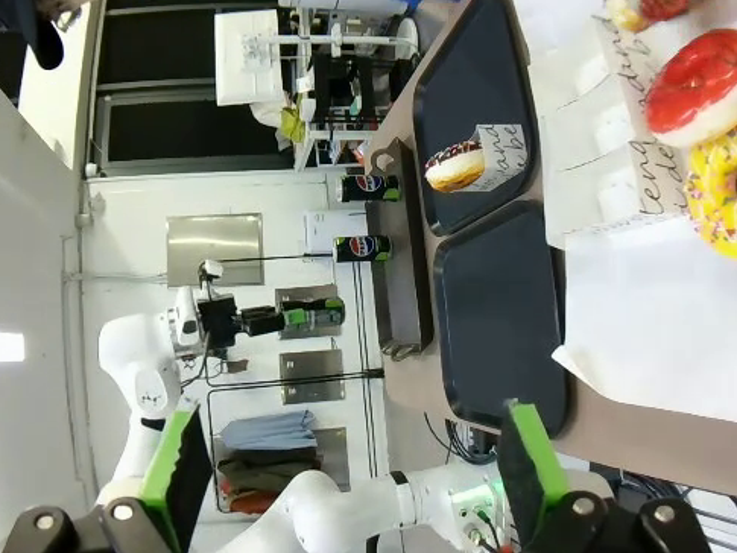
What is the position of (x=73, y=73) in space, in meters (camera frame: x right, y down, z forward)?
(-2.000, -1.382, 3.196)

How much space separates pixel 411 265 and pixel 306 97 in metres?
1.887

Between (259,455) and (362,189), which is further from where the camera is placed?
(259,455)

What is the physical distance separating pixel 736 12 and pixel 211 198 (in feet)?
12.202

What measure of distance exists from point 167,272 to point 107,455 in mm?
1380

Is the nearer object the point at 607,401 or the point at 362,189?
the point at 607,401

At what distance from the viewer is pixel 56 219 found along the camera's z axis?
3146 millimetres

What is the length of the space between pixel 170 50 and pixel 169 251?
5.000 feet

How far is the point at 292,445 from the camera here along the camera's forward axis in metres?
3.273

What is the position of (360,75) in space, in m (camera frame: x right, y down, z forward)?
(-0.034, -1.090, 2.847)

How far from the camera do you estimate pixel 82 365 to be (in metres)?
3.414

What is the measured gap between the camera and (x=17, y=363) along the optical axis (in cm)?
257.1

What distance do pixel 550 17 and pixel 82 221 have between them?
146.13 inches

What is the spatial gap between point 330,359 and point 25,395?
6.294 ft

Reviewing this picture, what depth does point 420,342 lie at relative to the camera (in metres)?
0.978

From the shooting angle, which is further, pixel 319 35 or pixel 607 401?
pixel 319 35

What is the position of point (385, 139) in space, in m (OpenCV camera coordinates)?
(0.036, -0.283, 1.112)

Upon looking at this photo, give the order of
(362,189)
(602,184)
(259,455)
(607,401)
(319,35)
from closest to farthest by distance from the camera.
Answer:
1. (602,184)
2. (607,401)
3. (362,189)
4. (319,35)
5. (259,455)

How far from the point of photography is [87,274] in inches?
137.07

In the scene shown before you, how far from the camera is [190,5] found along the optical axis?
3658 mm

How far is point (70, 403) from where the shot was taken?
10.291 ft

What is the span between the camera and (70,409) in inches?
123.26

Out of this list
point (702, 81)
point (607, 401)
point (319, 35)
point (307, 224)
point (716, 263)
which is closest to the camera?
point (702, 81)
